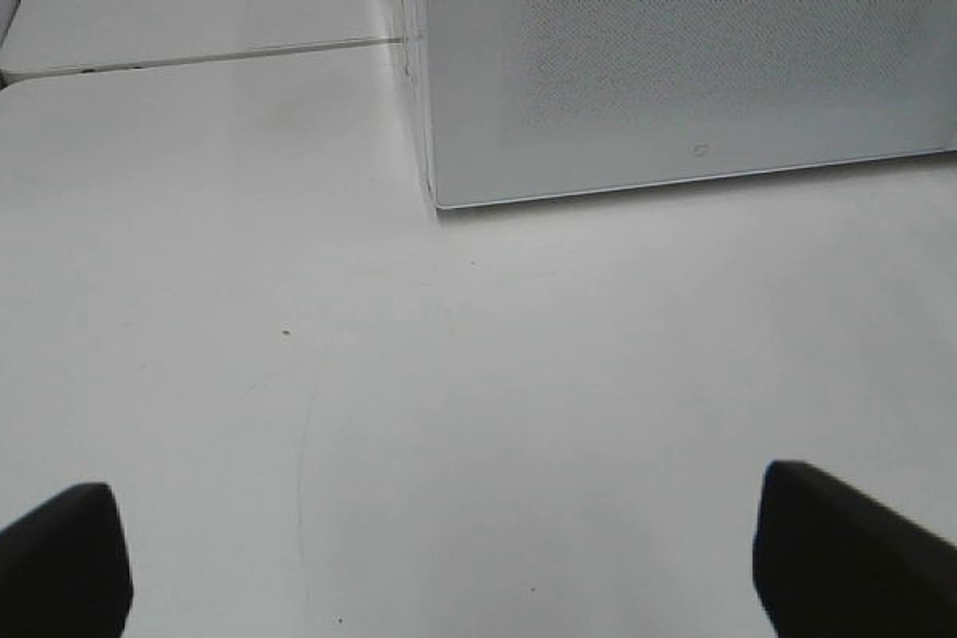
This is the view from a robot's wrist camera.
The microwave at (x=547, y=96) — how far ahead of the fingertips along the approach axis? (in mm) The microwave at (x=547, y=96) is 368 mm ahead.
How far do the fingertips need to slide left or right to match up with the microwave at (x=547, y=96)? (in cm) That's 6.4 cm right.
